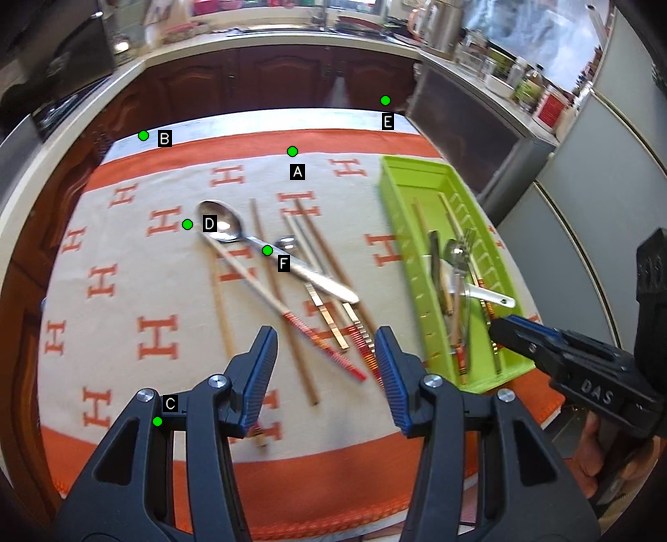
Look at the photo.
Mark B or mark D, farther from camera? mark B
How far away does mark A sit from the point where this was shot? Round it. 37 cm
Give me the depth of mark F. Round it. 27 cm
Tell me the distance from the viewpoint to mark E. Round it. 94 cm
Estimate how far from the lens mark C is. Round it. 6 cm
